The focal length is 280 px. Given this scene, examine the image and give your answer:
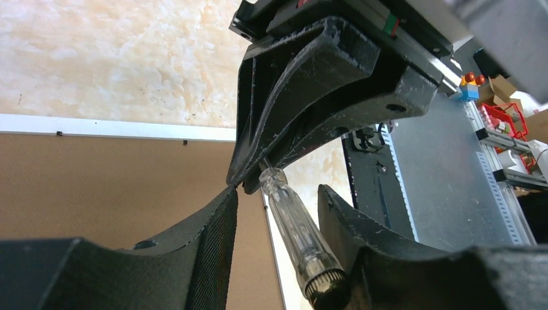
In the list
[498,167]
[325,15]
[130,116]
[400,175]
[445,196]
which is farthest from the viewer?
[498,167]

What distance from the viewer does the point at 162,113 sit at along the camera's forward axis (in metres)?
0.350

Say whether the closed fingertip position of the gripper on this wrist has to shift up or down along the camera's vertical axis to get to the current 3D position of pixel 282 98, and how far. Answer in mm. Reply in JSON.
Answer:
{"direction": "up", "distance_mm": 44}

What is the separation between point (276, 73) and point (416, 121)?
59.0cm

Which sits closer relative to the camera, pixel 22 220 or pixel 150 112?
pixel 22 220

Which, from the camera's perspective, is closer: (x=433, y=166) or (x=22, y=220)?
(x=22, y=220)

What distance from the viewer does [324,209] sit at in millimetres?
120

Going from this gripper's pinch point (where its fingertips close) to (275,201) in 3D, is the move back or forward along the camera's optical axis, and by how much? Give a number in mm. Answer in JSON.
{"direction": "back", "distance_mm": 25}

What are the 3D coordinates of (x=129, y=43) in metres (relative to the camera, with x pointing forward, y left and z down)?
(0.367, 0.198, -0.148)

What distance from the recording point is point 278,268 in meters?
0.318

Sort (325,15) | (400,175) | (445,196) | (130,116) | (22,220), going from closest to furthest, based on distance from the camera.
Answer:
(325,15)
(22,220)
(130,116)
(400,175)
(445,196)

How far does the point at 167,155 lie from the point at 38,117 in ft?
0.393

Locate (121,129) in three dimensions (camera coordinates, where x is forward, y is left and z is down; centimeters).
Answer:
(29.2, 16.6, -2.7)

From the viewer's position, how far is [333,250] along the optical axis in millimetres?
99

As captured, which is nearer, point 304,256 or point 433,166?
point 304,256

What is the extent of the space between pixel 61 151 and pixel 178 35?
0.238m

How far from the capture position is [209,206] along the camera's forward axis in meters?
0.111

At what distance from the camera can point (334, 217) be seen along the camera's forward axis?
102 millimetres

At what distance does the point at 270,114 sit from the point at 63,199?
0.754 feet

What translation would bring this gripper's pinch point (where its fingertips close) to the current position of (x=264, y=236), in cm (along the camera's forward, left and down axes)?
(17.9, 1.6, 7.7)

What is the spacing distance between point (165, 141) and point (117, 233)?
107 mm

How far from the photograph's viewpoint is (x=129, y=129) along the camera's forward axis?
29.6 cm

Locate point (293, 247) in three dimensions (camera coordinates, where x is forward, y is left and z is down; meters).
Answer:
(0.102, -0.006, 0.034)

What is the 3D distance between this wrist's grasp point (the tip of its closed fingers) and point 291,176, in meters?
0.261

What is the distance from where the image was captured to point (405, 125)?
61.4cm

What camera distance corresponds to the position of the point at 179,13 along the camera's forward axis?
431mm

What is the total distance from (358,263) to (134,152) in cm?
28.5
